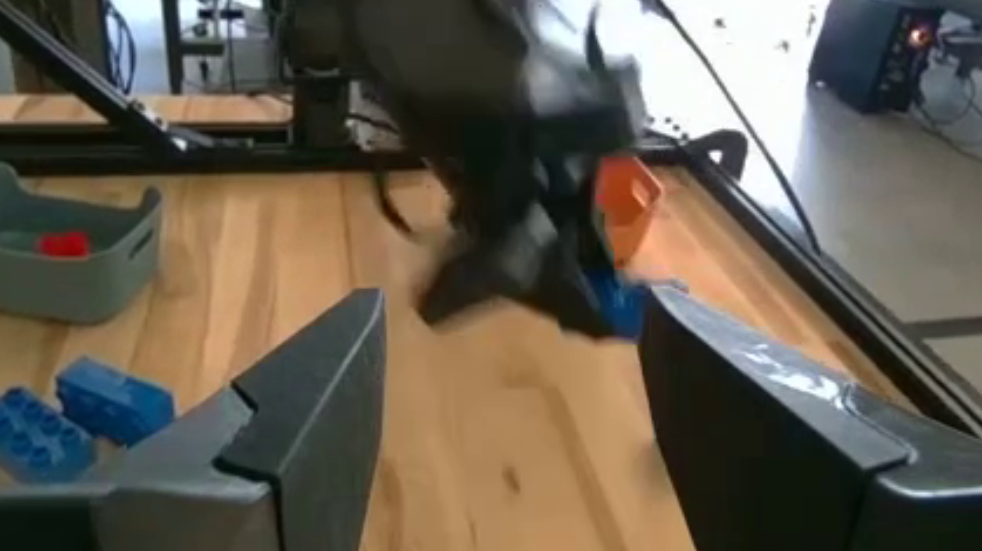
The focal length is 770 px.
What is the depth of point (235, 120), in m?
0.764
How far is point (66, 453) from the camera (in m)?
0.382
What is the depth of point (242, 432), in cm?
6.5
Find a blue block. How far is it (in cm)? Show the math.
Pixel: (113, 402)
Opposite edges: (101, 434), (125, 376)
Span in pixels = sqrt((125 - 101)^2 + (434 - 376)^2) = 63 px
Real span ≈ 3.3 cm
Depth = focal length * real span / span in pixels = 770 * 3.3 / 63 = 40.3 cm
